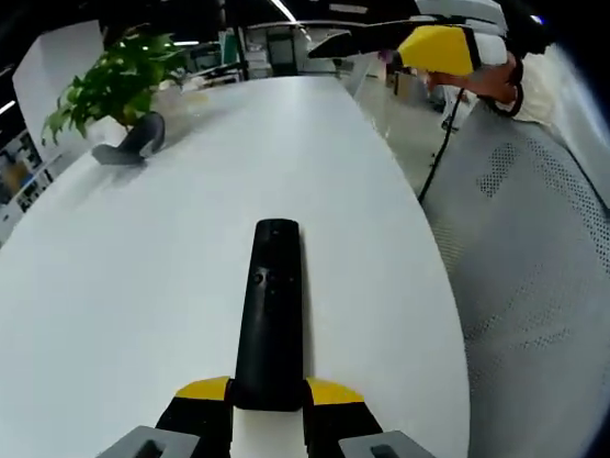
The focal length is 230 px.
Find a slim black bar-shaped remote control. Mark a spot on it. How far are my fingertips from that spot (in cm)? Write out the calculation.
Where the fingertips would meet: pixel (266, 352), depth ≈ 12.4 cm
Slim black bar-shaped remote control: pixel (267, 383), depth ≈ 10.3 cm
Ahead = object depth - fingertip depth = 10.3 - 12.4 = -2.1 cm
Right of the fingertips ≈ 0.0 cm
Down from the fingertips ≈ 0.9 cm
Distance = √(ahead² + right² + down²) = √((-2.1)² + 0.0² + 0.9²) = 2.3 cm
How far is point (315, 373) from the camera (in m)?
0.128
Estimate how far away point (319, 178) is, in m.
0.254
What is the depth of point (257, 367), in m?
0.109
